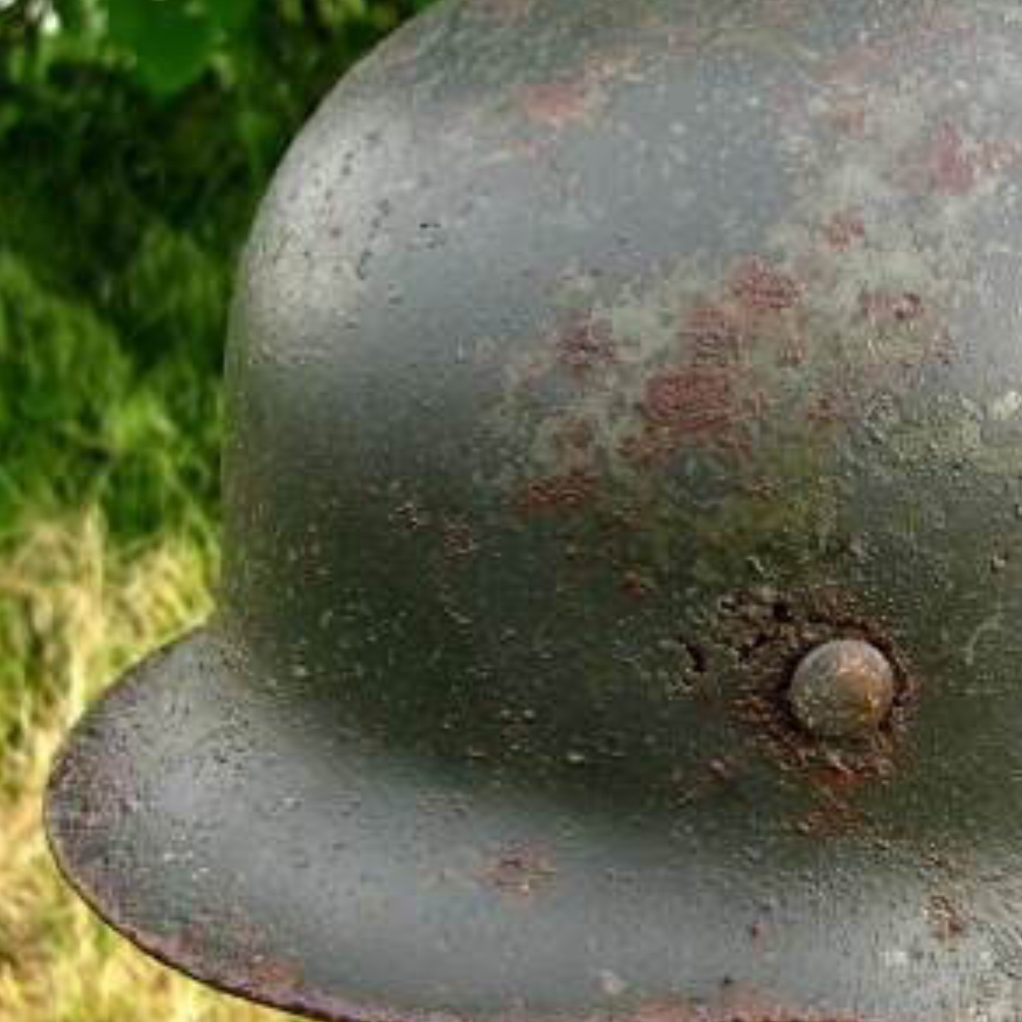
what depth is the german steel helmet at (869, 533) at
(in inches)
It's roughly 23.2in from the lens.
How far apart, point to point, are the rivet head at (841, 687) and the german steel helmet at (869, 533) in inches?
Around 1.1in, point to point.
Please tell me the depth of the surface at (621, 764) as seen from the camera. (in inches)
Depth: 24.0in.
